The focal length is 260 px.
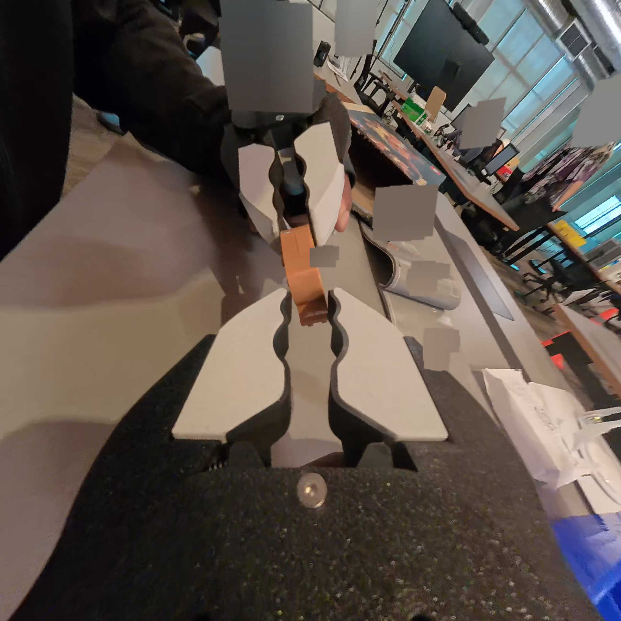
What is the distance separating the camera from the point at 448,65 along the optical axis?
2.71 meters

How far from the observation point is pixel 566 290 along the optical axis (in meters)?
4.70

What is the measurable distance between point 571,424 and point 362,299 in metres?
0.38

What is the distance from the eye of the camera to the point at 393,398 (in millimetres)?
72

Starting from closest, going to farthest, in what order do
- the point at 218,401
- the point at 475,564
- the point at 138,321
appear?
1. the point at 475,564
2. the point at 218,401
3. the point at 138,321

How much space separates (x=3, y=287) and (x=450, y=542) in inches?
9.05

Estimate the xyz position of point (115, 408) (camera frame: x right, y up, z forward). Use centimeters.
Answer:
(-10.7, -5.4, 14.3)

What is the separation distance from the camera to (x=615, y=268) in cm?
314.4

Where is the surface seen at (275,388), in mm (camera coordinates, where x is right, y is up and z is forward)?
(-10, -22, 74)

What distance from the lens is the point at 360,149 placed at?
0.65 m

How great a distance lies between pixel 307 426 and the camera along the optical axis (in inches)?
7.51

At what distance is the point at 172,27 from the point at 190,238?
232mm

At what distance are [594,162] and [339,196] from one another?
3.56 metres

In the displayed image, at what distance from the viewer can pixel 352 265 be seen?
0.34 metres

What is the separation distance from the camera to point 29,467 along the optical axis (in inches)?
4.58

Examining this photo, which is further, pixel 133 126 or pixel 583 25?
pixel 583 25

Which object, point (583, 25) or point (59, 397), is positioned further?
point (583, 25)

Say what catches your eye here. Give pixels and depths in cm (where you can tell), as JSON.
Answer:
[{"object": "rolled grey mat", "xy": [403, 268]}, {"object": "dark flat strip", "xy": [480, 275], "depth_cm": 58.6}, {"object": "block", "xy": [300, 268], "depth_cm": 13.2}]
